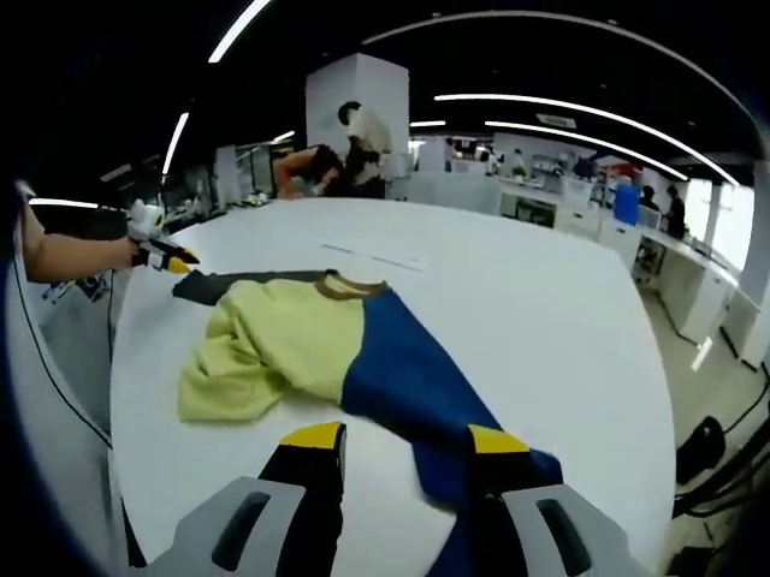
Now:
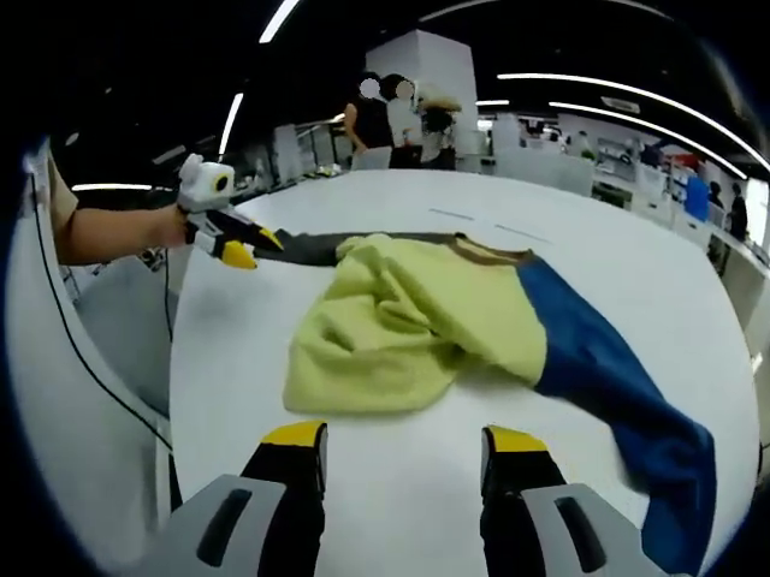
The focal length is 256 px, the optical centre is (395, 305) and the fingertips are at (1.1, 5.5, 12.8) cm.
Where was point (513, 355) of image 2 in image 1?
[314, 380]
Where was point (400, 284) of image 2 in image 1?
[242, 326]
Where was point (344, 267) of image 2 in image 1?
[214, 312]
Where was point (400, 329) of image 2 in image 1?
[240, 361]
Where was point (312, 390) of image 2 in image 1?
[188, 403]
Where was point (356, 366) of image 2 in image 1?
[214, 387]
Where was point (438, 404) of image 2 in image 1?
[266, 416]
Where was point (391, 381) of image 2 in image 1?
[235, 399]
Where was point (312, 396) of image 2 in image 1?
[188, 407]
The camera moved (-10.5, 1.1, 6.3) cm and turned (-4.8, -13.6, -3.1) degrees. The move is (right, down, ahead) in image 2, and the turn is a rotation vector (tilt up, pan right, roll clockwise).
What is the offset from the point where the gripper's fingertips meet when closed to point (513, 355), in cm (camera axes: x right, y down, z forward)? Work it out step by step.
Same point in image 1: (314, 380)
Lens distortion: too large to triangulate
Depth ≈ 16.2 cm
Right of the camera ≈ 8.2 cm
Down from the camera ≈ 3.5 cm
From the fingertips = (right, down, depth) − fingertips = (8.2, 3.5, 16.2) − (1.1, 5.5, 12.8) = (7.1, -2.0, 3.4) cm
Between the fingers? no
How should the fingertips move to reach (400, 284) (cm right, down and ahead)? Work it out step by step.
Same point in image 1: (242, 326)
Lens distortion: too large to triangulate
Depth ≈ 20.0 cm
Right of the camera = (x − centre x) × depth ÷ focal length = (400 − 395) × 20.0 ÷ 256 = 0.4 cm
Down from the camera = (y − centre y) × depth ÷ focal length = (284 − 305) × 20.0 ÷ 256 = -1.6 cm
From the fingertips = (right, down, depth) − fingertips = (0.4, -1.6, 20.0) − (1.1, 5.5, 12.8) = (-0.7, -7.1, 7.2) cm
Between the fingers? no
